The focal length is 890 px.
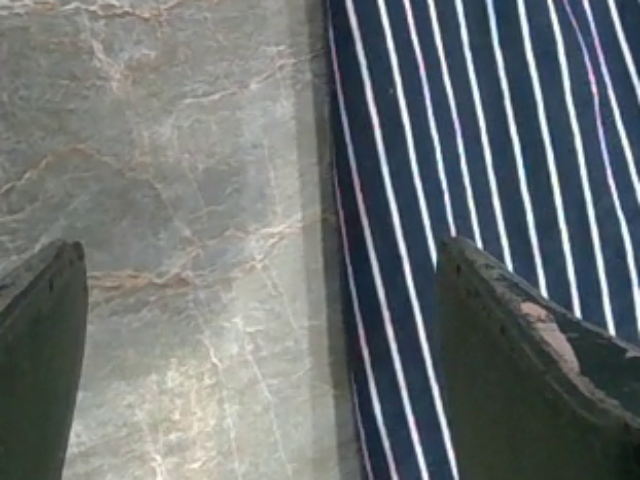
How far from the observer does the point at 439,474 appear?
0.204 meters

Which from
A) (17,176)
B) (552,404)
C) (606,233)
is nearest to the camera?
(552,404)

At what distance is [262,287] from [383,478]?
51 mm

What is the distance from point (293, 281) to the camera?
0.194 metres

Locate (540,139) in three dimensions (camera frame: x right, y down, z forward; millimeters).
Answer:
(48, -22, 197)

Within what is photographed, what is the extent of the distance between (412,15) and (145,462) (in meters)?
0.107

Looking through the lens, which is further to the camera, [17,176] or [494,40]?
[494,40]

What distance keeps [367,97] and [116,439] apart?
0.087m

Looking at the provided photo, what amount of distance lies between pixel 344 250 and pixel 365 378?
28mm

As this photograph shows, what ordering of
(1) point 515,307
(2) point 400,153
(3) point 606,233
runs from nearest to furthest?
(1) point 515,307
(2) point 400,153
(3) point 606,233

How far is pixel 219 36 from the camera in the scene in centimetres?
17.8

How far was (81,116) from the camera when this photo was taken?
16.9 cm

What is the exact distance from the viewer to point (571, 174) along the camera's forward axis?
0.201 metres

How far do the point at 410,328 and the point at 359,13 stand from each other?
6.8 cm

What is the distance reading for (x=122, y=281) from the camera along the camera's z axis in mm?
178

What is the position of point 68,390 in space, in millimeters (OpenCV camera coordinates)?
(-38, 23, 136)

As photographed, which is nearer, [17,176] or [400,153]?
[17,176]

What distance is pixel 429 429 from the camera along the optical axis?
201mm

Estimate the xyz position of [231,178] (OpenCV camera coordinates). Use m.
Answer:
(-0.019, -0.013, 0.185)

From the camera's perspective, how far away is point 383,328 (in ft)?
0.638

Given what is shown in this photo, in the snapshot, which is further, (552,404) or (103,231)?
(103,231)

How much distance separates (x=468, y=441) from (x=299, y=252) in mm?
75

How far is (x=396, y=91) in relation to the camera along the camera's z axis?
18.3cm
